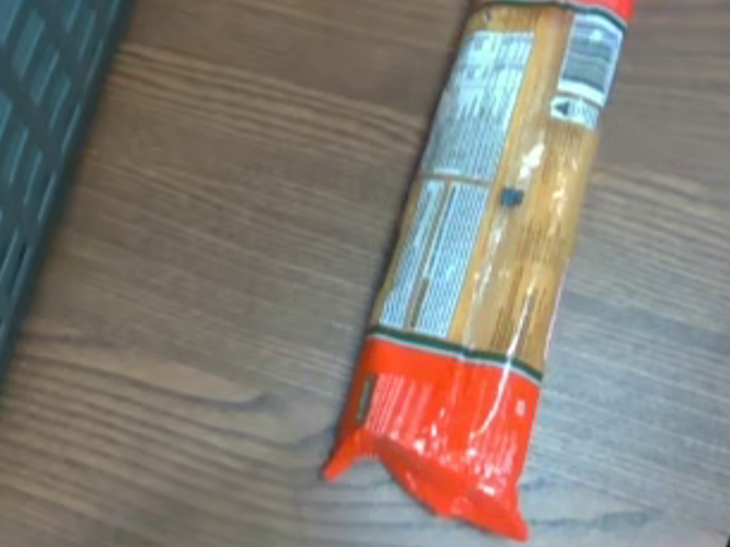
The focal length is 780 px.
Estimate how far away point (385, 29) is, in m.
0.42
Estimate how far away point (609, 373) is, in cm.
36.1
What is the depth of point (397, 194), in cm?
39.2
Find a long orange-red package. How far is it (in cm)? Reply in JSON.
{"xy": [440, 414], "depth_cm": 32.5}
